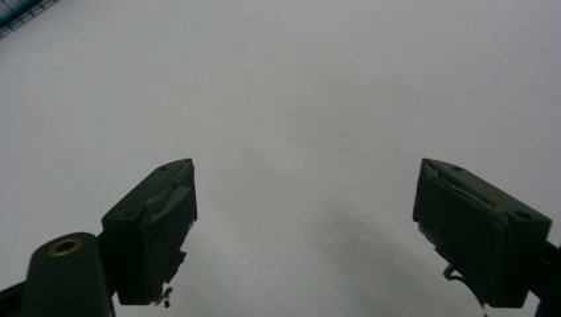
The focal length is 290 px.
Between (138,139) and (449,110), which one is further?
(138,139)

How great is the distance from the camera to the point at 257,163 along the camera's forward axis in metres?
0.170

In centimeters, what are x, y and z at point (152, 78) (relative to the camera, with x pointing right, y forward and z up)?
(-9.9, 22.3, 6.2)

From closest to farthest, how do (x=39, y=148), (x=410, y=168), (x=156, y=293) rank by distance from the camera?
(x=156, y=293), (x=410, y=168), (x=39, y=148)

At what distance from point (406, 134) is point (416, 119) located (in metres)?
0.012

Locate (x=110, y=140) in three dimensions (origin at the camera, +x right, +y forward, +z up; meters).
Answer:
(-0.118, 0.199, 0.012)

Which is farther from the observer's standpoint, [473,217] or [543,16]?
[543,16]

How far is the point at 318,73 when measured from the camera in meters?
0.196

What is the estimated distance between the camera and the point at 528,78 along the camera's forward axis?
0.167 metres

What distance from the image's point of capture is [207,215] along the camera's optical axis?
15.9cm

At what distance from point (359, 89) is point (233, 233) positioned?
11.7cm

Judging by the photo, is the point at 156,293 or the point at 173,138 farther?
the point at 173,138

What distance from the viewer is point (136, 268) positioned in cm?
6.4

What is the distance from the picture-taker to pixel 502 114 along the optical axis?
0.159 meters

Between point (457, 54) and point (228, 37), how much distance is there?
0.544 feet

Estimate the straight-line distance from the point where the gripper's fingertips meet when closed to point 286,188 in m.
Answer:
0.048

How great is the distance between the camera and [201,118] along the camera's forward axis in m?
0.194

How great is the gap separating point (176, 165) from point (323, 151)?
9.5cm

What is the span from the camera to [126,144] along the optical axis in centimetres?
19.5

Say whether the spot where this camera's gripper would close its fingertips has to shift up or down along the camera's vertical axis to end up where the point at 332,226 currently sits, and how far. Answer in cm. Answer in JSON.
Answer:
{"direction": "down", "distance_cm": 2.8}

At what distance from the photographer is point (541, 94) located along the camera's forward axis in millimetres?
161

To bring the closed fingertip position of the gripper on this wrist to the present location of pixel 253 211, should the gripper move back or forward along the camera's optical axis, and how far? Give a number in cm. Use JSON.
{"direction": "forward", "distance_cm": 4.3}

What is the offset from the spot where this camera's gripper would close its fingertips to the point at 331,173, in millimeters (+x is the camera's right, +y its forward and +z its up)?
(19, 45, -2)

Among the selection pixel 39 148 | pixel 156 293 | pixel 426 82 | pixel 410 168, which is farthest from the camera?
pixel 39 148

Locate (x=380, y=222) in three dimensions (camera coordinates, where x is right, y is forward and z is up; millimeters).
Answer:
(49, 140, -32)

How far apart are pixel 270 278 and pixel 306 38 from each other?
16.8cm
